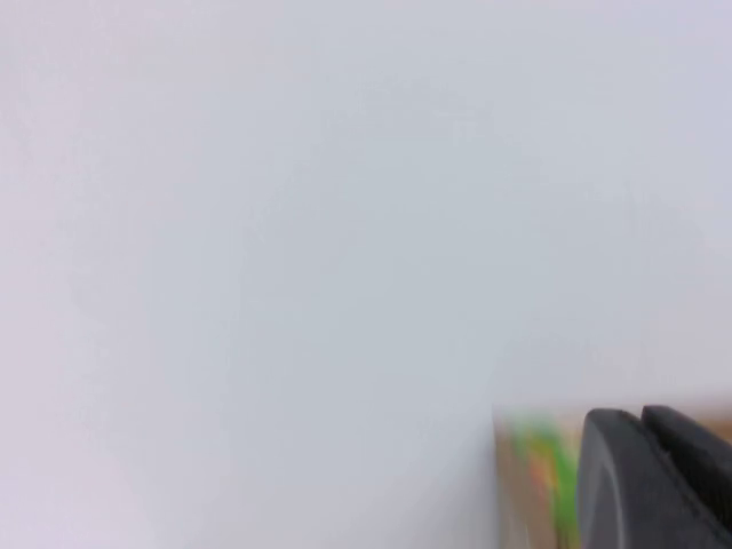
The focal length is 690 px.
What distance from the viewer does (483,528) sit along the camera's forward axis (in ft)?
2.178

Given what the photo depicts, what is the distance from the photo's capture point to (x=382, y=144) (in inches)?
23.78

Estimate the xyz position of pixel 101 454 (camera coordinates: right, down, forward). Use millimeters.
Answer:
(-238, 156, 637)

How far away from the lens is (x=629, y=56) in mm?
603

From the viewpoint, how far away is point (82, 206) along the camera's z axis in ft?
1.941

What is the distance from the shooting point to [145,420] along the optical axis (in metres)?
0.632

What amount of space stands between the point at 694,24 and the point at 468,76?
0.657 ft

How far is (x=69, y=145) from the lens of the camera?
584mm

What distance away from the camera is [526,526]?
548mm

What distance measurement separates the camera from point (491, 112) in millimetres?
607

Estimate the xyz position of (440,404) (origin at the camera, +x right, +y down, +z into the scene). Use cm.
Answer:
(7.4, 11.3, 64.7)

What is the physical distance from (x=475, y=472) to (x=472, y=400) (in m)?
0.070

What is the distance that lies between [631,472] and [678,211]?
597mm

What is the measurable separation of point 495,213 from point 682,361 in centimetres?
22.5

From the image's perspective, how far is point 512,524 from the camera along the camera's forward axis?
0.606m

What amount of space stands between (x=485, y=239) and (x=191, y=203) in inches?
10.28

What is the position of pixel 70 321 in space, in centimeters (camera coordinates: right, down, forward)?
(-25.6, 3.3, 61.1)

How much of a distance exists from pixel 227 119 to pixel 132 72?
3.33 inches
